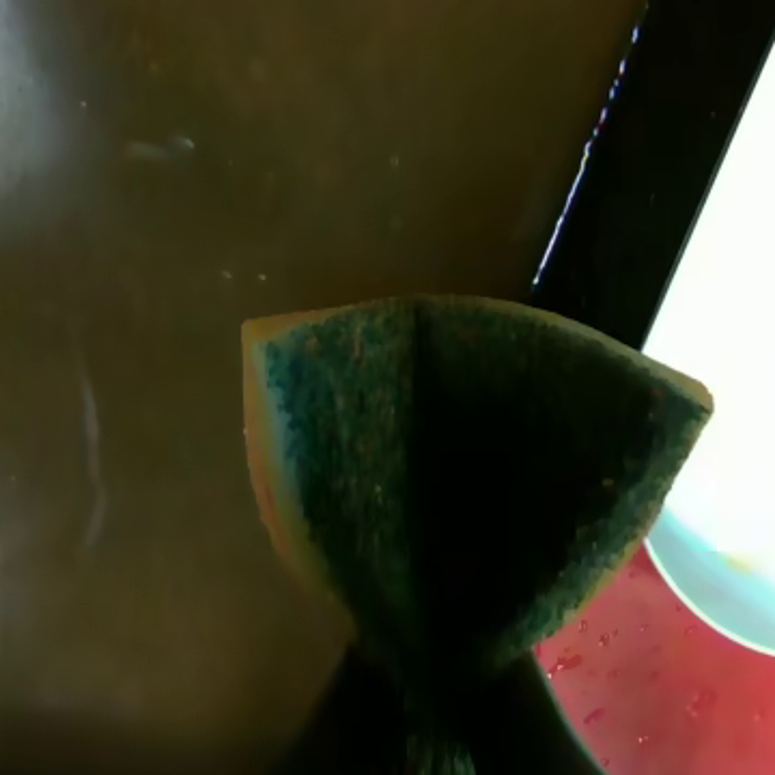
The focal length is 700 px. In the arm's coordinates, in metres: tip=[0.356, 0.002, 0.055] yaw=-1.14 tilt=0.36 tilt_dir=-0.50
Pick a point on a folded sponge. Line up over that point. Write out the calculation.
Folded sponge: pixel (463, 474)
Where the gripper would land: (354, 474)
Error right in the image ≈ -0.001 m
Error up in the image ≈ 0.029 m
Image right, in the arm's axes = (cos(yaw), sin(yaw)) = (cos(-1.14), sin(-1.14)) = (0.418, -0.909)
Image up, in the arm's axes = (-sin(yaw), cos(yaw)) = (0.909, 0.418)
Move = error right × image right + error up × image up = -0.001 × (0.418, -0.909) + 0.029 × (0.909, 0.418) = (0.026, 0.013) m
Target = tip + move = (0.356, 0.002) + (0.026, 0.013) = (0.382, 0.015) m
Length of the move = √(0.026² + 0.013²) = 0.029 m
Lined up before the move (within 0.02 m)? 0.029 ≥ 0.02, so no
